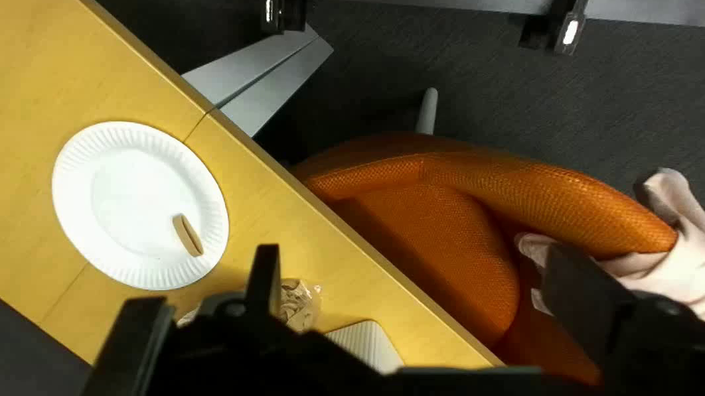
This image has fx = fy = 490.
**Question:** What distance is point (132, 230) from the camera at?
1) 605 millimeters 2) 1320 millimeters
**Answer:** 1) 605 millimeters

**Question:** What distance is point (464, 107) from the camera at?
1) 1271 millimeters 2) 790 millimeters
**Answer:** 1) 1271 millimeters

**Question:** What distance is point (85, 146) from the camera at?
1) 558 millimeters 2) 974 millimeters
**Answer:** 1) 558 millimeters

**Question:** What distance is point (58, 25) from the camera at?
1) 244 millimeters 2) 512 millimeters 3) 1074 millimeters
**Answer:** 2) 512 millimeters

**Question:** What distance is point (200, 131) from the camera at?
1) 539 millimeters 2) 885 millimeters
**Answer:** 1) 539 millimeters

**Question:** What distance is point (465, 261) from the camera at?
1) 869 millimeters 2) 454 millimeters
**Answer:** 1) 869 millimeters

